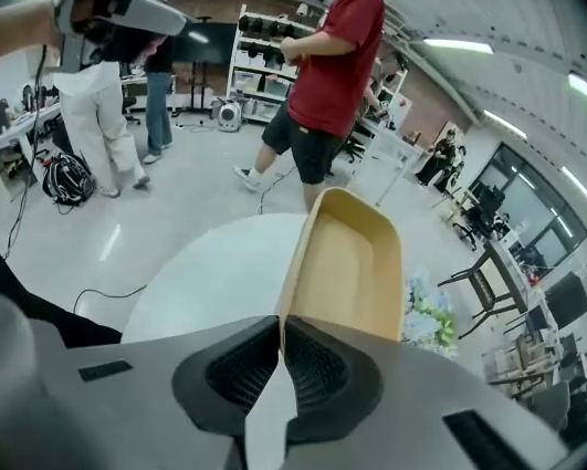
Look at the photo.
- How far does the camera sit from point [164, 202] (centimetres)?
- About 122.2 centimetres from the camera.
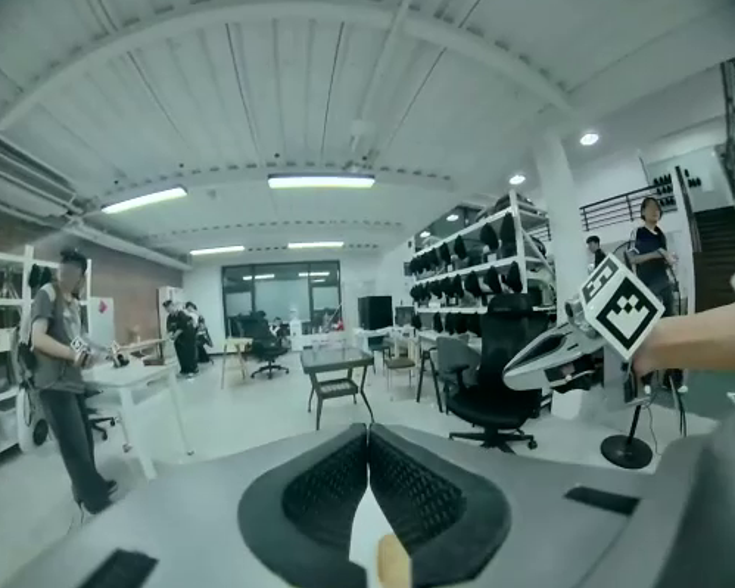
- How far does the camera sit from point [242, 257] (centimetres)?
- About 503.5 centimetres from the camera.
